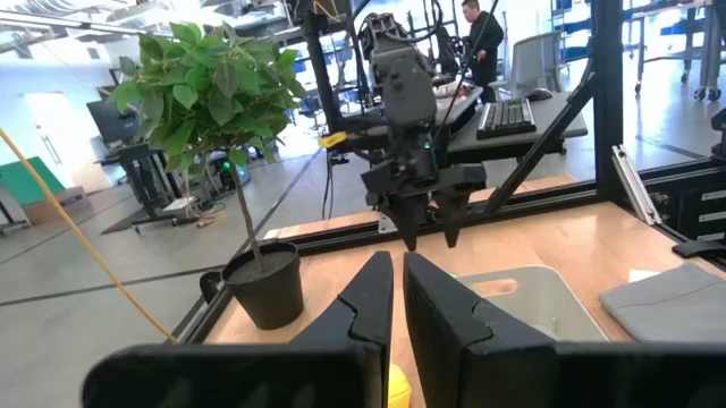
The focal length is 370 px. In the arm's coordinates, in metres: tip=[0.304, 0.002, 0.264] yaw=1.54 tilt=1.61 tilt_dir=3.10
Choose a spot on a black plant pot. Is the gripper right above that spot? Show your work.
Black plant pot: at (268, 295)
Spot straight below the gripper: below the image
Gap right in the image ≈ -0.196 m
Gap up in the image ≈ 0.360 m
Image right, in the arm's axes = (cos(yaw), sin(yaw)) = (cos(1.54), sin(1.54)) = (0.031, 1.000)
Image up, in the arm's axes = (-sin(yaw), cos(yaw)) = (-1.000, 0.031)
Move = gap right * image right + gap up * image up = -0.196 * (0.031, 1.000) + 0.360 * (-1.000, 0.031) = (-0.366, -0.185) m
New position = tip + move = (0.304, 0.002) + (-0.366, -0.185) = (-0.062, -0.183) m
Distance to move = sqrt((-0.366)^2 + (-0.185)^2) = 0.410 m
Lined up (within 0.02 m)? 0.410 >= 0.02, so no
